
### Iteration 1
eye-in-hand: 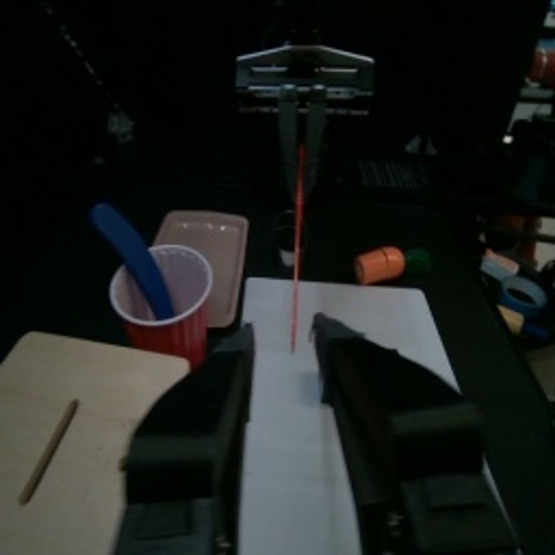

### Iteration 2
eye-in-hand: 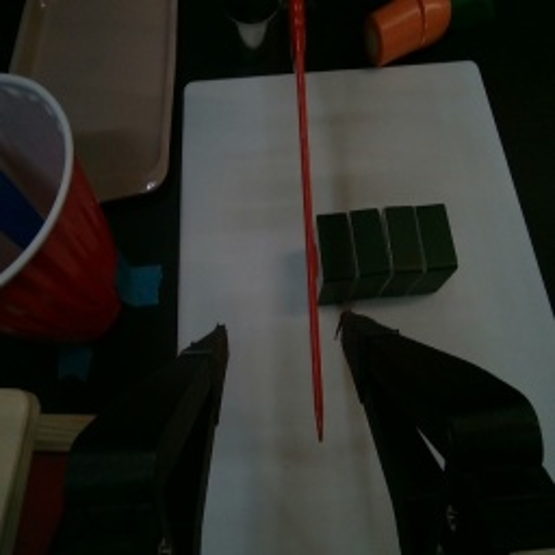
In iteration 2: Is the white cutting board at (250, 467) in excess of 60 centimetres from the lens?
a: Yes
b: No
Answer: b: No
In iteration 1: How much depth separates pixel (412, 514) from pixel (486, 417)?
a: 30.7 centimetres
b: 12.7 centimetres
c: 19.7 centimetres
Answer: a: 30.7 centimetres
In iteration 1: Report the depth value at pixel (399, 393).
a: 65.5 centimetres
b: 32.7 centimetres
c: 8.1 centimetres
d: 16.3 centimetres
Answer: c: 8.1 centimetres
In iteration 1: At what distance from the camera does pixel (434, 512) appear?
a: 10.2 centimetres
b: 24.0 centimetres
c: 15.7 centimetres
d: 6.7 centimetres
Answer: d: 6.7 centimetres
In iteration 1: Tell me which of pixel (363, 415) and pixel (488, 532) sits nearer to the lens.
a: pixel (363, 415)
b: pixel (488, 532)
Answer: b: pixel (488, 532)
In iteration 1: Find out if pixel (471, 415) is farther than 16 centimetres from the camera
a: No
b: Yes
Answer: a: No
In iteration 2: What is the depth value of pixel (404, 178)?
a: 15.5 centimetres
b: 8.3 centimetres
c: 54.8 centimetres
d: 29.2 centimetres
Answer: d: 29.2 centimetres
